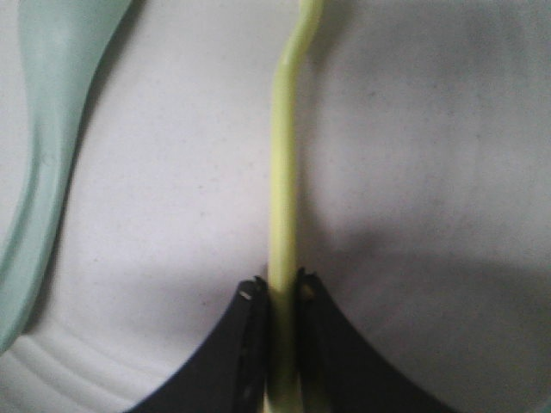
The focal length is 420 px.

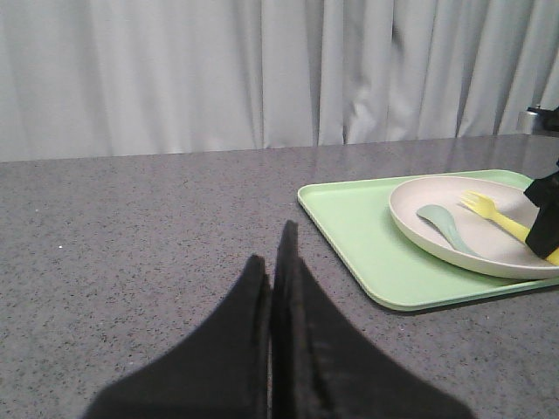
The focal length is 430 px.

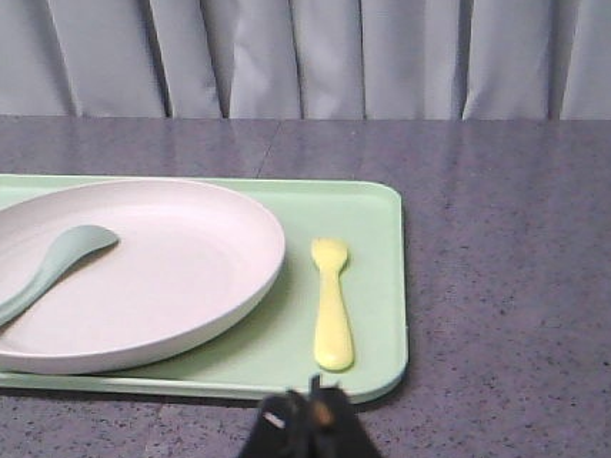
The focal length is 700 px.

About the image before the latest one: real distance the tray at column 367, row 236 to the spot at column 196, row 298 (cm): 21.8
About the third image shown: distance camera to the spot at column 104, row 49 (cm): 76.8
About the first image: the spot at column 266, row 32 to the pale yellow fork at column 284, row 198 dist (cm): 5.0
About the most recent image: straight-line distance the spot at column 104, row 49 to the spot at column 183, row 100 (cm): 9.8
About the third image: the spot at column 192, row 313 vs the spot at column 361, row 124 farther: spot at column 361, row 124
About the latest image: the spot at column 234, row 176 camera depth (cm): 64.0
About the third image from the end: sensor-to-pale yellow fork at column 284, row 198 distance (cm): 11.8
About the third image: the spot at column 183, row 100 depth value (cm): 79.5
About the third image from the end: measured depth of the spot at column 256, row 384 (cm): 8.9
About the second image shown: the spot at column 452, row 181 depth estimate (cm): 61.1
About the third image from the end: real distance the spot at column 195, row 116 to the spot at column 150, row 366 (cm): 8.1
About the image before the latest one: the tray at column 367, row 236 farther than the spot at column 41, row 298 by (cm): 12.1
